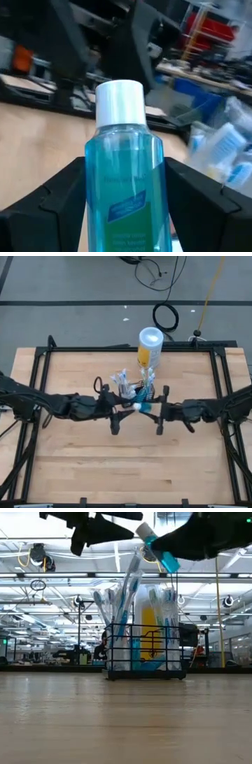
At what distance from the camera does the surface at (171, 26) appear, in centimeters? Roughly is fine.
Approximately 19 cm.

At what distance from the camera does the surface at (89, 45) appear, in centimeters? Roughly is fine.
Approximately 18 cm.

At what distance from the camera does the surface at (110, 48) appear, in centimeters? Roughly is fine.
Approximately 17 cm.

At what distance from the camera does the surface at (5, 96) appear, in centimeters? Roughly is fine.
Approximately 52 cm.

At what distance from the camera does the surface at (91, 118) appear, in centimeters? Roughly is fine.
Approximately 61 cm.

